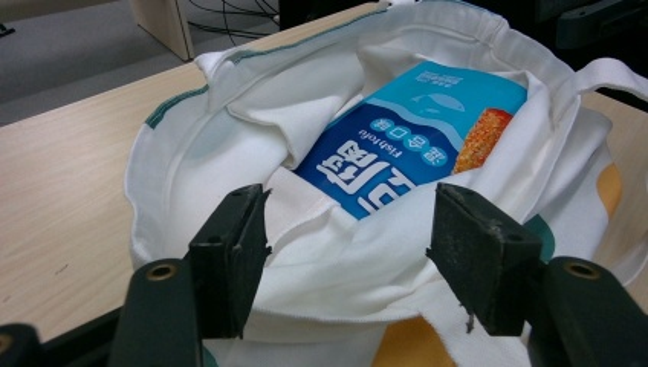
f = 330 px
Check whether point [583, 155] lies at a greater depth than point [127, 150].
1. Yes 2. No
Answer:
2. No
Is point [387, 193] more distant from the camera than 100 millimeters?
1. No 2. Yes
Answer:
2. Yes
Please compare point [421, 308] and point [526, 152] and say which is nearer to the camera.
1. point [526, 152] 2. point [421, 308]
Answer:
2. point [421, 308]
